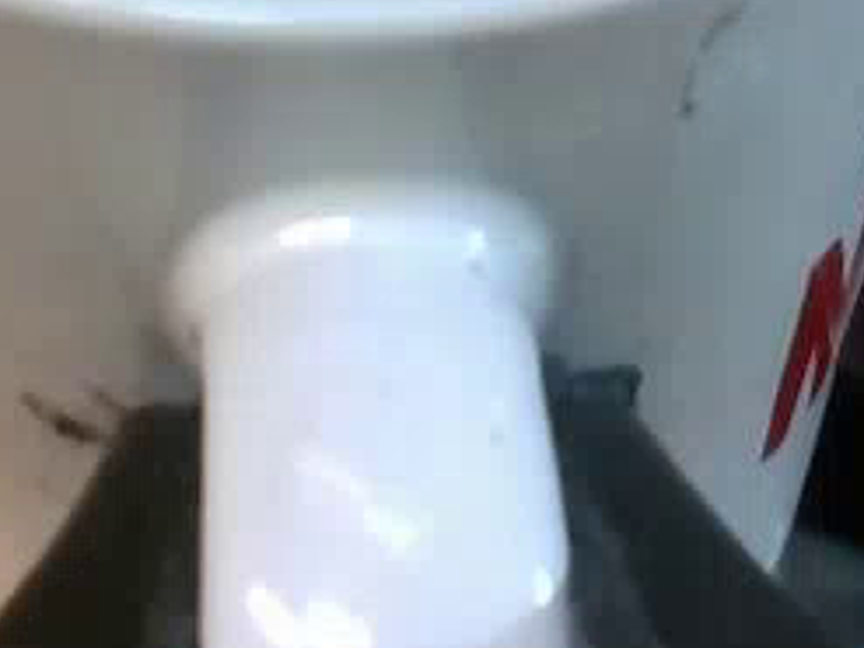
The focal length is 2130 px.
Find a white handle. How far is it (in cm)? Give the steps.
Location: (386, 555)
Edges: (205, 539), (561, 521)
Apparent size = sqrt((561 - 205)**2 + (539 - 521)**2) = 356 px
Actual size ~ 1.6 cm
Distance = focal length * actual size / apparent size = 2130 * 1.6 / 356 = 9.6 cm
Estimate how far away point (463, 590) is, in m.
0.093
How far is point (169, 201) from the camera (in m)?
0.110
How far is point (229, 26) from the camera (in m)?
0.101
